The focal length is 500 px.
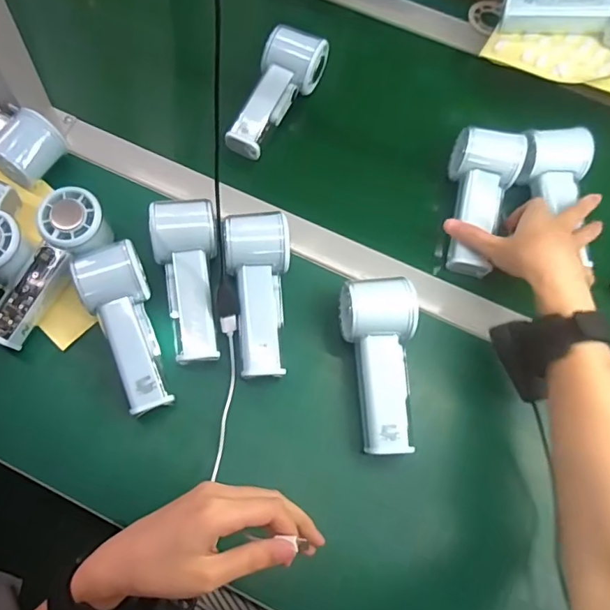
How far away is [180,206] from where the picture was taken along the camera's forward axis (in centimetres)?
44.8

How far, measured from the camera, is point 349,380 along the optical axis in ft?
1.553

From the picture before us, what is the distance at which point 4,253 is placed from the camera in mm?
406

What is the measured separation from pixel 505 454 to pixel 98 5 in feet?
3.257

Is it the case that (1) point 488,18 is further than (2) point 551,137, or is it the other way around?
(1) point 488,18

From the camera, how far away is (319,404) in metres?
0.470

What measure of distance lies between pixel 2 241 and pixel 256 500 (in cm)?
30.8

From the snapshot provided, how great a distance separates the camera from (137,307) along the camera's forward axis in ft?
1.409

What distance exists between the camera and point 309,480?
460 mm

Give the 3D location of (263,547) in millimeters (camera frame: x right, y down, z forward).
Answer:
(-28, 154, 310)

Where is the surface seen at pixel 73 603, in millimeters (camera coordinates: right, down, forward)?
(-154, 199, 308)

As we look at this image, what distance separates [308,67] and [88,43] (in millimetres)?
625

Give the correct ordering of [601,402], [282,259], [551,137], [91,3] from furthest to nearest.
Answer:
[91,3] > [551,137] > [282,259] > [601,402]

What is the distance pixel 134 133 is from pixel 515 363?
3.309 feet

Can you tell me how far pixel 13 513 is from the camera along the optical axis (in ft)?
3.323

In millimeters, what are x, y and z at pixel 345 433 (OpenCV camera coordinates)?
(35, 120, 468)

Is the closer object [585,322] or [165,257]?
[585,322]

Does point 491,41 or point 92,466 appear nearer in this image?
point 92,466

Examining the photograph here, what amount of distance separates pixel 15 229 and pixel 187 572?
1.046 feet

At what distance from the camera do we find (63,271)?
0.431 m

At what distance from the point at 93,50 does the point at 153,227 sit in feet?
2.404

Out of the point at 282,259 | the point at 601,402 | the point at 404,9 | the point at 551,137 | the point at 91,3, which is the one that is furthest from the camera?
the point at 91,3

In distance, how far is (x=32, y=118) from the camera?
47.9 centimetres
